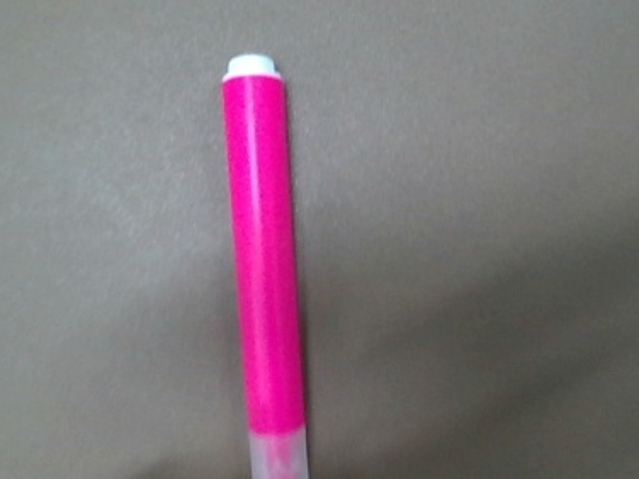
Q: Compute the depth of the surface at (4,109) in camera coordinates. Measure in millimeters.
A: I'd say 165 millimeters.
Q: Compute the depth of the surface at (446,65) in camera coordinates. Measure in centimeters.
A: 16 centimeters.
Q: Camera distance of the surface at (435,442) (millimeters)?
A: Depth: 168 millimeters.
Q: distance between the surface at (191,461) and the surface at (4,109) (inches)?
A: Roughly 4 inches.
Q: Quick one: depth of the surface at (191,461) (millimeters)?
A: 167 millimeters, roughly.
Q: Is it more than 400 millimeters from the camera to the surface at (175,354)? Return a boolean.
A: False
